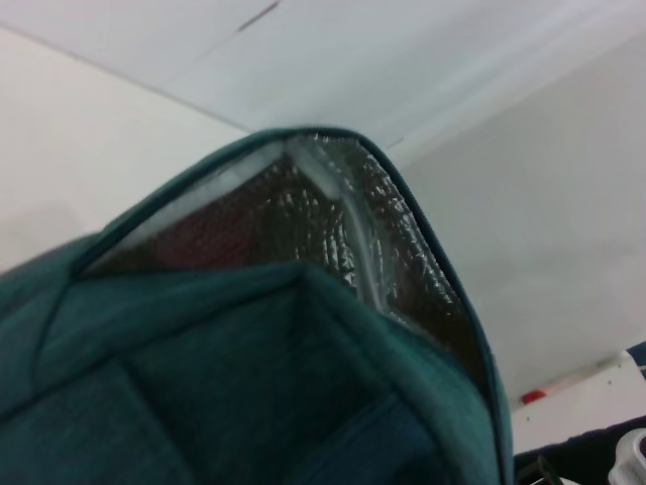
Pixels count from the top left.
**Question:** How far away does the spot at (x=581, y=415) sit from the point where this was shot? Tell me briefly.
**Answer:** Somewhere near 1.40 m.

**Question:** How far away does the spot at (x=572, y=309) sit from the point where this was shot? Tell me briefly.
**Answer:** Somewhere near 1.40 m.

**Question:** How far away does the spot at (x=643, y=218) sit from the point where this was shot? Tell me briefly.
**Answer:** Somewhere near 1.34 m.

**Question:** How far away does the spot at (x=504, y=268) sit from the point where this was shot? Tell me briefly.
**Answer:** Somewhere near 1.40 m.

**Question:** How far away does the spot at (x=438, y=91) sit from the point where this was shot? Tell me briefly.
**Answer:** Somewhere near 1.00 m.

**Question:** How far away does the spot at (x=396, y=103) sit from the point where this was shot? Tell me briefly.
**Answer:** Somewhere near 0.96 m.

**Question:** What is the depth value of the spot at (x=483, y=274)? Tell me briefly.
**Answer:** 1.41 m, roughly.

